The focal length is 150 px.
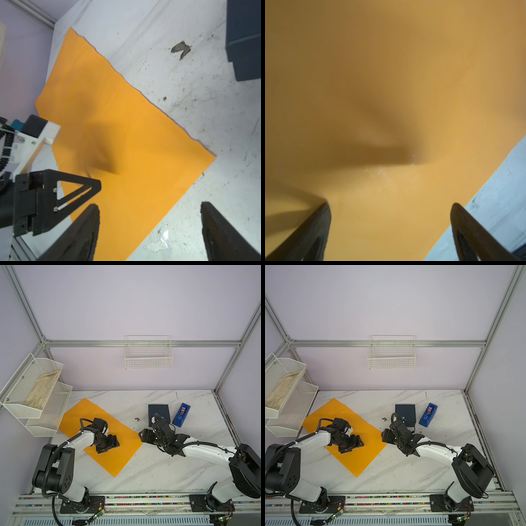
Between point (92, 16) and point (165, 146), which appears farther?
point (92, 16)

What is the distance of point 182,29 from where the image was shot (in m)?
0.213

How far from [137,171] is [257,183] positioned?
0.155 meters

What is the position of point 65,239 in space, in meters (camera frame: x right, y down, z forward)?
(-0.028, 0.045, 0.071)

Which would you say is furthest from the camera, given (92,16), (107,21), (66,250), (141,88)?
(92,16)

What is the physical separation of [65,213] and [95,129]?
0.528 ft

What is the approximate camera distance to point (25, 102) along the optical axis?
56.5 centimetres

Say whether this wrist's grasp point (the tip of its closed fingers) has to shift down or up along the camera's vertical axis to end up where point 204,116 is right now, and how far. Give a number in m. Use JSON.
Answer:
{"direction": "up", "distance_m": 0.065}

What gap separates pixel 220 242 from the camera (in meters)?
0.066

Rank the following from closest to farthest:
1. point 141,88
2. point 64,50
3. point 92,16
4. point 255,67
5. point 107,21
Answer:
point 255,67 < point 141,88 < point 107,21 < point 92,16 < point 64,50

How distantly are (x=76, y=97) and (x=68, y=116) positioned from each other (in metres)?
0.054

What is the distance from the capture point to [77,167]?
35.4 cm

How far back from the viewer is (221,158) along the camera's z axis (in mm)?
158

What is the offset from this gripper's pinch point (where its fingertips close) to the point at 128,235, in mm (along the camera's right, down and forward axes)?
(-13, 104, 138)

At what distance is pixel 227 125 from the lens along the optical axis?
0.158 metres

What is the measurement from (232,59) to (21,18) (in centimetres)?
71.1

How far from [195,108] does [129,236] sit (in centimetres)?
20.5

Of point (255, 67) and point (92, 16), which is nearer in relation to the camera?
point (255, 67)

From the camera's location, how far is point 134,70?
0.272 m

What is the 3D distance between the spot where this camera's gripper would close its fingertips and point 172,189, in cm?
11.2

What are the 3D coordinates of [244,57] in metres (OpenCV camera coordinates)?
(0.097, -0.058, 0.112)

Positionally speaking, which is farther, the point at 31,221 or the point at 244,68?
the point at 31,221

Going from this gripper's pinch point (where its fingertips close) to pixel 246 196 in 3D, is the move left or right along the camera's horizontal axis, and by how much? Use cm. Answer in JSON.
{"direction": "right", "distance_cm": 10.9}

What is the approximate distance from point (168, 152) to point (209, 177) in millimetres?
60

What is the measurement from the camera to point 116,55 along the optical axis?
314 millimetres

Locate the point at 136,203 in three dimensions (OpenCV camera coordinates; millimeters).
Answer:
(11, 106, 231)

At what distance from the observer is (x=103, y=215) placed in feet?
0.902
